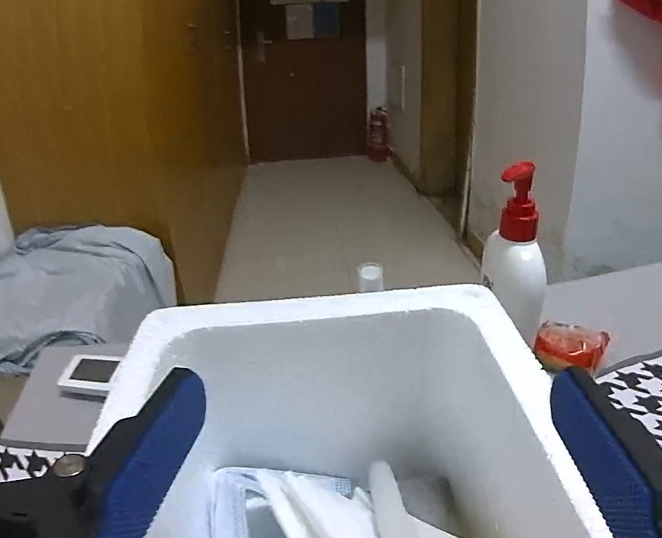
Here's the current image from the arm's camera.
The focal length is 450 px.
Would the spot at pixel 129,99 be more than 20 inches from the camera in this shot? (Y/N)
Y
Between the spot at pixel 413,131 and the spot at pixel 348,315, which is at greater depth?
The spot at pixel 413,131
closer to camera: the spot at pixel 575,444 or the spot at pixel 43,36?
The spot at pixel 575,444
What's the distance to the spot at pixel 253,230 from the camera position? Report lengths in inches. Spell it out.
One hundred one inches
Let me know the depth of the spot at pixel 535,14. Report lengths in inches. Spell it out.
Fifty inches
